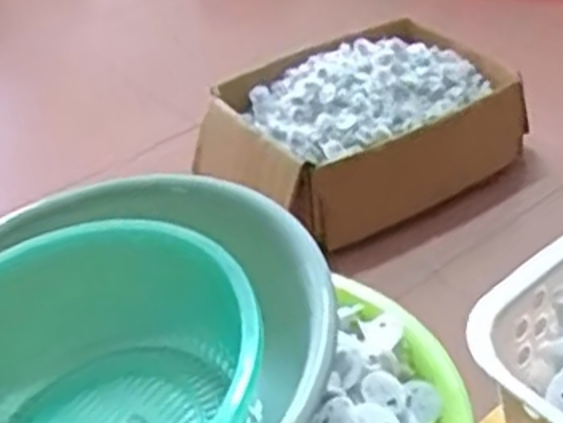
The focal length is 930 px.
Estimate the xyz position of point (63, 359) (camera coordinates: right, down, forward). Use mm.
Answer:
(-152, 103, 658)

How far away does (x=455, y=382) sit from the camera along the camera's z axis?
2.197 feet

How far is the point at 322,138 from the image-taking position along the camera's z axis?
4.830 feet

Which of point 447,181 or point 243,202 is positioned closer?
point 243,202

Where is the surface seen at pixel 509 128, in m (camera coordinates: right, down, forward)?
(0.391, -0.141, 1.570)

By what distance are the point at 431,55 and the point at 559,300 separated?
4.320 feet

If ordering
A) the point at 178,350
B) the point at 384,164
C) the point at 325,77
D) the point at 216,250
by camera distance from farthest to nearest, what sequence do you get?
the point at 325,77 > the point at 384,164 > the point at 178,350 > the point at 216,250

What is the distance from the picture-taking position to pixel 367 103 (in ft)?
5.003

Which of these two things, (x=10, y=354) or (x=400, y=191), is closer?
(x=10, y=354)

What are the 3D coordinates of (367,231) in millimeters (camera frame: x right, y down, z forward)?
(134, 31, 1448)

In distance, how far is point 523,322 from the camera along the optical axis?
36.5cm

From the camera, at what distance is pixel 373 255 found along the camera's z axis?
141.6 centimetres

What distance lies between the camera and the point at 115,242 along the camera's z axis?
62.6 centimetres

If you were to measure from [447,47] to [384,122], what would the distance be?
0.278 metres

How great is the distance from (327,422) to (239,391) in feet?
0.436

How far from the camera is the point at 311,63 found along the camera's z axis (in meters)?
1.645

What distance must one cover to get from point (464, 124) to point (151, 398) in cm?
99.3

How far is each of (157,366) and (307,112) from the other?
920mm

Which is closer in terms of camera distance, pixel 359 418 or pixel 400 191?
pixel 359 418

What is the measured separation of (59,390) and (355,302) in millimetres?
232

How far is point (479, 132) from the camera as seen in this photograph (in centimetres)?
152.3

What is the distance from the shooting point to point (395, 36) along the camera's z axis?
1640mm

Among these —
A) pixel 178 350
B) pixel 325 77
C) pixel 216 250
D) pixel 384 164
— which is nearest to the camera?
pixel 216 250
